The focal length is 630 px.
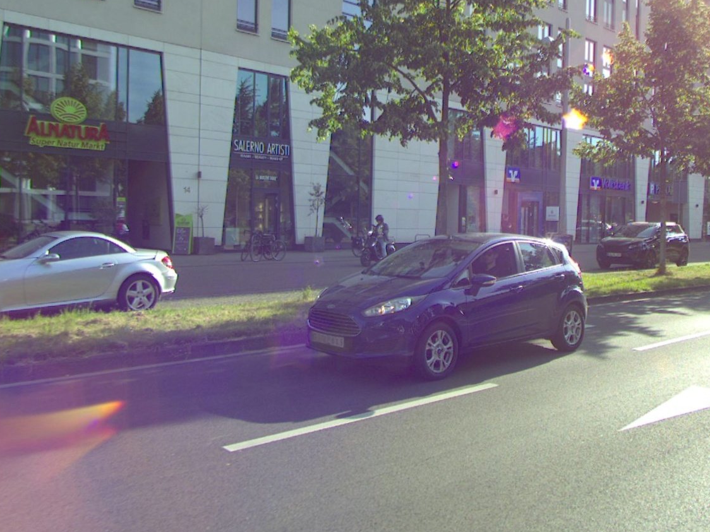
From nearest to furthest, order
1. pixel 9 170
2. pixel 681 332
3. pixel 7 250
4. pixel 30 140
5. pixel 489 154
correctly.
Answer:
pixel 681 332
pixel 7 250
pixel 30 140
pixel 9 170
pixel 489 154

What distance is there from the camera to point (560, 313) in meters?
7.77

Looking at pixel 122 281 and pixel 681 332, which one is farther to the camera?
pixel 122 281

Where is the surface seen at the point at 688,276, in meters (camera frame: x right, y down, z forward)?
(9.34, 0.26, 17.58)

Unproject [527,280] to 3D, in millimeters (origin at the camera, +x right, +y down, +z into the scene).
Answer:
(2011, 157, 7328)

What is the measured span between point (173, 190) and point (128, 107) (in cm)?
311

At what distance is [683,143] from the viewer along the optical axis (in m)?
18.1

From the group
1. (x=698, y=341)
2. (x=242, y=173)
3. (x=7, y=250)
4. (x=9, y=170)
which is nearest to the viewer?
(x=698, y=341)

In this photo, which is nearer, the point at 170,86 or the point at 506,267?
the point at 506,267

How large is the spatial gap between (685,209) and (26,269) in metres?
52.9

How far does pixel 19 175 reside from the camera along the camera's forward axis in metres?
19.1

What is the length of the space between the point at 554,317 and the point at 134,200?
863 inches

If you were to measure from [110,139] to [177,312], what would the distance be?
13.8 metres

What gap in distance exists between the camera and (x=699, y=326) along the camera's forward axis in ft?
32.1

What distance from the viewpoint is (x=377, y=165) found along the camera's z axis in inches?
1114

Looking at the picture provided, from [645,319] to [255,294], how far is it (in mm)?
7208

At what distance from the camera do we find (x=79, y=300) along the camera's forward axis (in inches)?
377

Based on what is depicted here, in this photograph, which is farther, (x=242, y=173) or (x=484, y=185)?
(x=484, y=185)

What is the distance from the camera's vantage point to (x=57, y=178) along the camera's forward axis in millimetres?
22742

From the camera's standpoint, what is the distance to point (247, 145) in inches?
949

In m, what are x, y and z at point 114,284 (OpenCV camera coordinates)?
(-3.77, 0.27, 9.88)

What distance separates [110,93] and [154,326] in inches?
618

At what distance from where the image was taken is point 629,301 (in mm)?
13170
